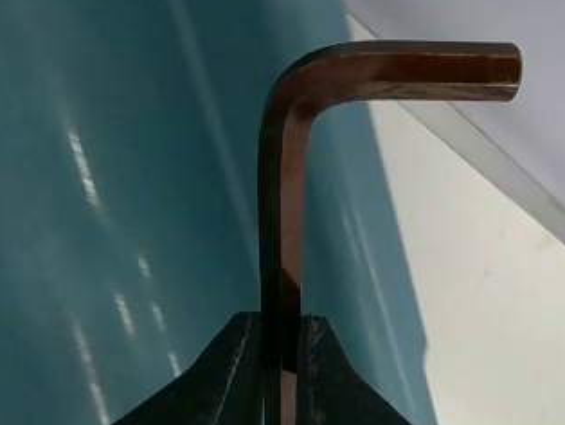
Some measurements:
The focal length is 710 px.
I need to know if the bent key at (285, 168) is closer than 0.048 metres to the camera.
No.
In this photo, does the point at (324, 305) lie less than 0.36 metres from the point the shot was taken from?
Yes.
The point at (258, 114) — depth?
Approximately 0.192 metres.
Identify whichever of the point at (504, 409) and the point at (351, 153) lies farther from the camera.
The farther one is the point at (504, 409).
The point at (74, 316) — depth?
0.227 metres from the camera.
the point at (213, 26) further than 0.09 metres from cam
Yes.
Depth to the point at (193, 74), please.
Looks like 0.204 metres.
